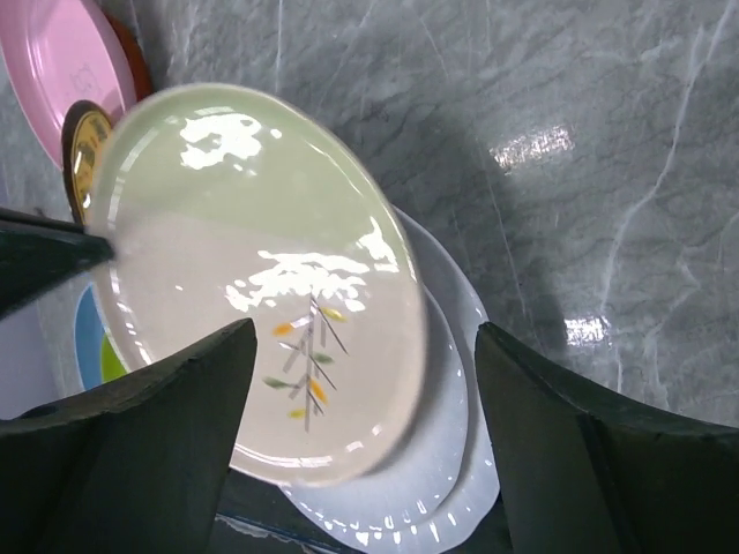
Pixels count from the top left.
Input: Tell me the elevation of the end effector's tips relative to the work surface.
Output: I'd estimate 100 millimeters.
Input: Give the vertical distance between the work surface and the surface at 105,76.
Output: It's 20 millimeters up.
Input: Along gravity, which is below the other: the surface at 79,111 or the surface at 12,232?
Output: The surface at 79,111 is lower.
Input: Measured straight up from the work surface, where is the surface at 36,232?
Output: It's 130 millimeters up.
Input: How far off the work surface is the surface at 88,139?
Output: It's 32 millimeters up.
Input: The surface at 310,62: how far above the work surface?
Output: It's 0 millimeters up.
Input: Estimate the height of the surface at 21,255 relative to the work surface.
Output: Its height is 138 millimeters.
